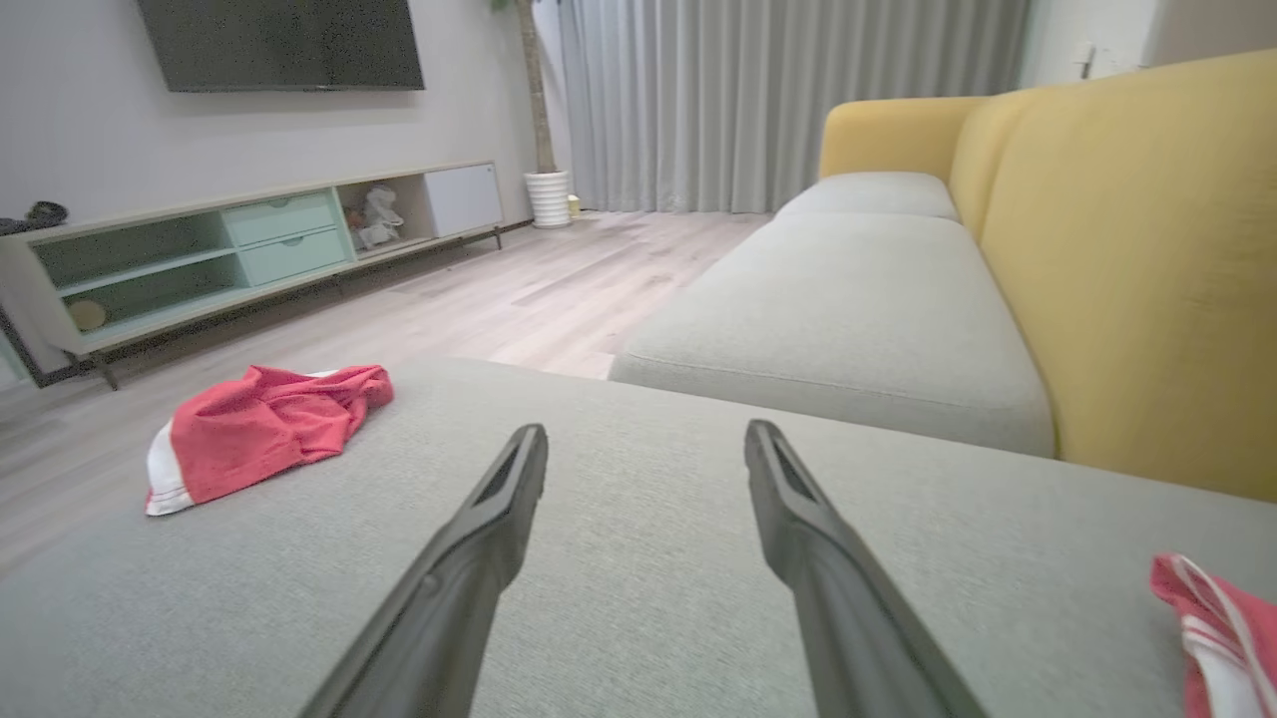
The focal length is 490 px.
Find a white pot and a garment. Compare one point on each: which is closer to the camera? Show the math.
White pot: at (547, 185), depth: about 343.1 cm
Garment: at (267, 422), depth: about 42.1 cm
Comparison: 42.1 < 343.1
Closer: garment
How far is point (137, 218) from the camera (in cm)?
152.7
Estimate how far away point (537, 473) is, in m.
0.100
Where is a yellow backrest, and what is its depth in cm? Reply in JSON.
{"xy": [1128, 245], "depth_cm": 47.5}
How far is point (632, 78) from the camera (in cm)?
362.1
